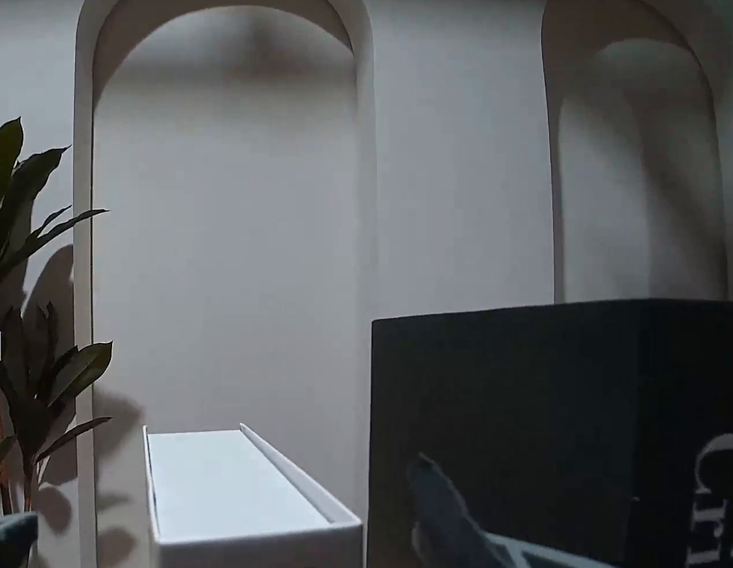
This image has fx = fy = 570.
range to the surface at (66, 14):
1.41 metres
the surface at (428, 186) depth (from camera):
1.60 metres
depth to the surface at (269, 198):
1.68 metres
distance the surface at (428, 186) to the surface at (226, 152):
0.58 metres
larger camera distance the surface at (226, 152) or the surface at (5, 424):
the surface at (226, 152)
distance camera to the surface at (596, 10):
2.02 metres
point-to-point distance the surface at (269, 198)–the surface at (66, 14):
0.75 metres
